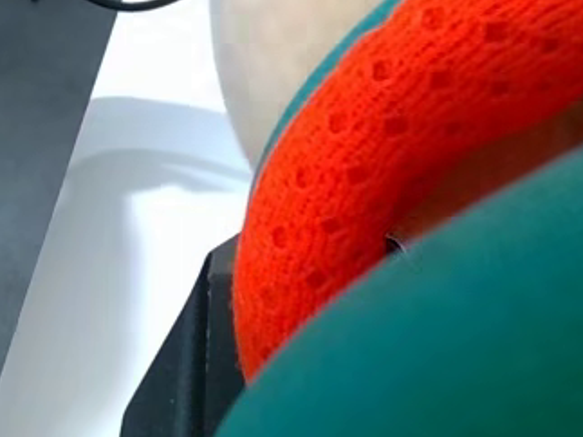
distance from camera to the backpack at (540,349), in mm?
54 mm
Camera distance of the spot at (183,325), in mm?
74 mm
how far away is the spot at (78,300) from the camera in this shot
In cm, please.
35.4 cm
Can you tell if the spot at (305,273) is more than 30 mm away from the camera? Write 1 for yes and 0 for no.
1
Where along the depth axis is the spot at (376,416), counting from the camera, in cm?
5.5 cm
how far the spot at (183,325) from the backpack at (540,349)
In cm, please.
3.6 cm
